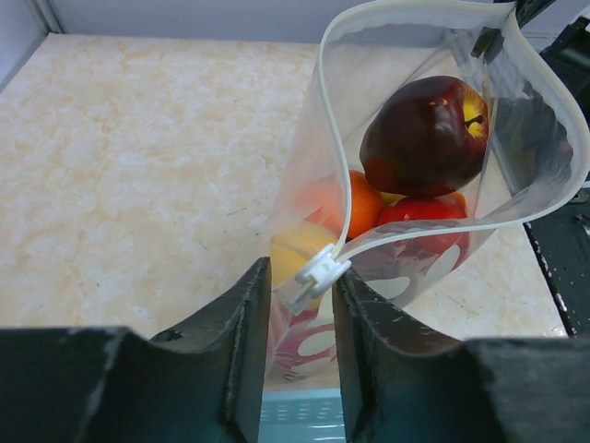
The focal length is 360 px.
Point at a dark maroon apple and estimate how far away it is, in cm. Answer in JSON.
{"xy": [425, 142], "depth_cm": 20.0}
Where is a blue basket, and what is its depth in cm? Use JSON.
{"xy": [293, 415], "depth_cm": 26.2}
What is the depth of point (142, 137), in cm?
47.7
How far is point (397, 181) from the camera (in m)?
0.216
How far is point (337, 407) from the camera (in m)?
0.248
